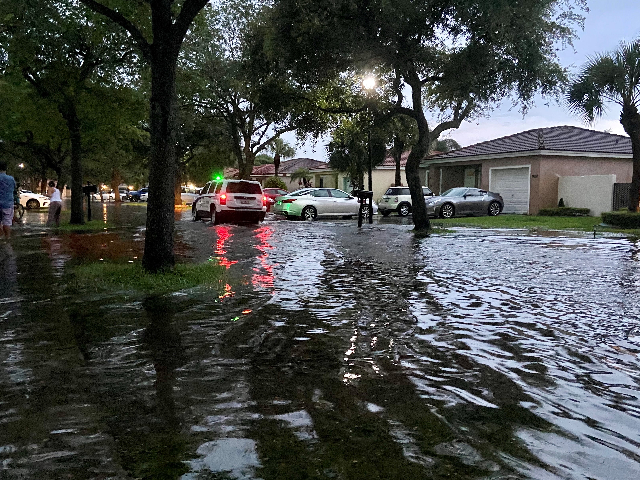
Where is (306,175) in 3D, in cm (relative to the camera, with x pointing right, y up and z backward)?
(-128, 608, -5740)

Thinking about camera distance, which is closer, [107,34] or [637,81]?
[107,34]

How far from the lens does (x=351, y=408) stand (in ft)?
12.6

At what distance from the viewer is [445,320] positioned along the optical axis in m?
6.38

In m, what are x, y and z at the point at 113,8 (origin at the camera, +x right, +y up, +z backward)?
(-6.15, 6.90, -18.21)

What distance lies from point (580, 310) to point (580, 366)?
2.41 m

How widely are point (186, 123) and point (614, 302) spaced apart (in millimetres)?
38263

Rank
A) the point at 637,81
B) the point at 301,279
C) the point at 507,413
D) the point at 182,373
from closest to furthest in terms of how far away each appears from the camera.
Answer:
1. the point at 507,413
2. the point at 182,373
3. the point at 301,279
4. the point at 637,81

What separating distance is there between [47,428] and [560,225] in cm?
2317

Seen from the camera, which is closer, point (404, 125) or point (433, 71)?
point (433, 71)

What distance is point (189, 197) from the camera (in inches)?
2099

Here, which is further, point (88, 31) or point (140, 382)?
point (88, 31)

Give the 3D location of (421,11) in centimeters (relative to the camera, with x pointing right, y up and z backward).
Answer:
(297, 663, -1758)

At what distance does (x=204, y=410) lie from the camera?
3778mm

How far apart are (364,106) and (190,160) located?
120 ft

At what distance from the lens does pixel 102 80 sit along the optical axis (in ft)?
66.6

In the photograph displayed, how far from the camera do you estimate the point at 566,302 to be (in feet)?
24.5

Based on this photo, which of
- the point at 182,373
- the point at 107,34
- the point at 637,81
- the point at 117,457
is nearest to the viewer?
the point at 117,457

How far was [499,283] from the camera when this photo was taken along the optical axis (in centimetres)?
905

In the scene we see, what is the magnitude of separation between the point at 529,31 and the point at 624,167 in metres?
20.4

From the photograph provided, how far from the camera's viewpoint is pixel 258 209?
25.0m

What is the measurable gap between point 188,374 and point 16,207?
2287 centimetres

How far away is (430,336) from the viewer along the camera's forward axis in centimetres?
570
